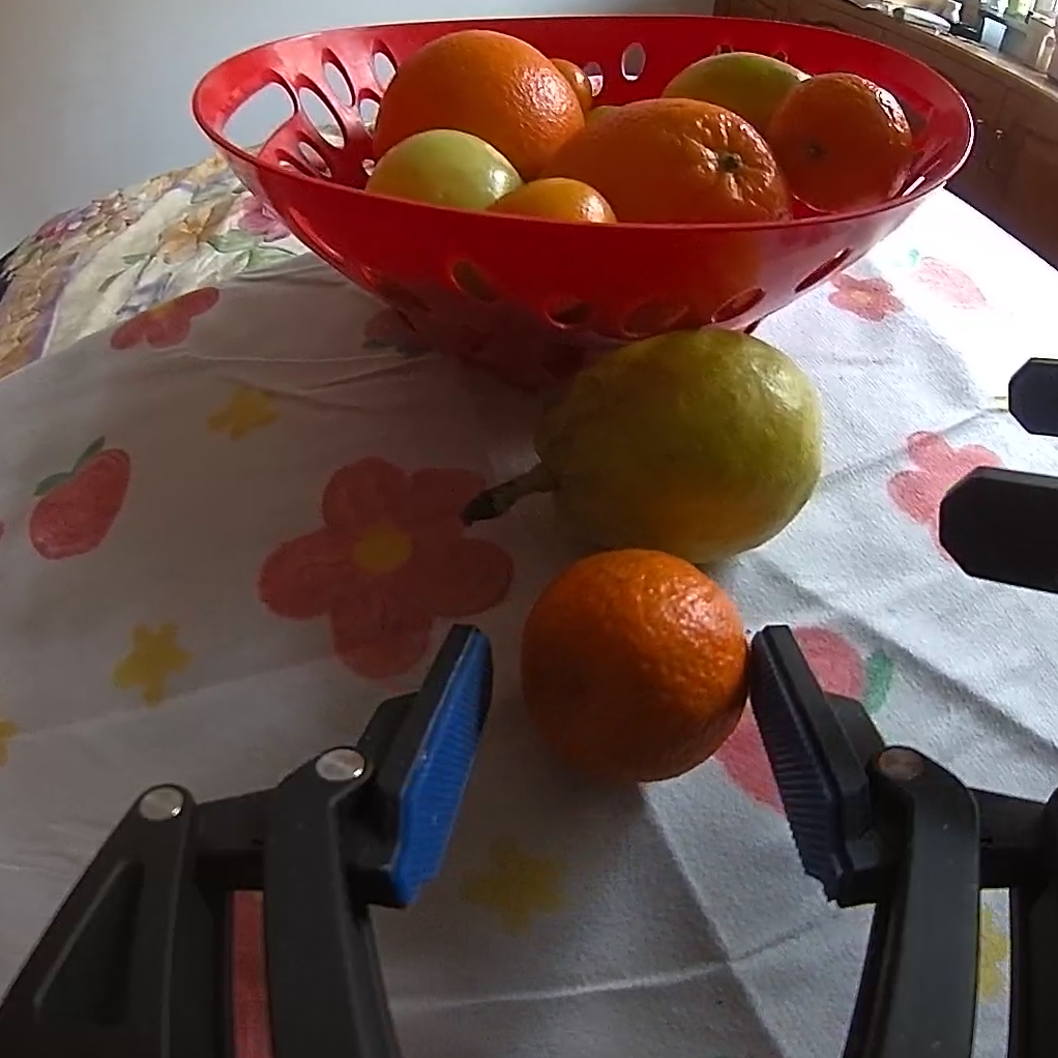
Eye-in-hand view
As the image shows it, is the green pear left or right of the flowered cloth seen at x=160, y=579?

right

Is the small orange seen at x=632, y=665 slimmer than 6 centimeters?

yes

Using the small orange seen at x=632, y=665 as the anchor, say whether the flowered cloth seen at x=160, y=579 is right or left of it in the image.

left

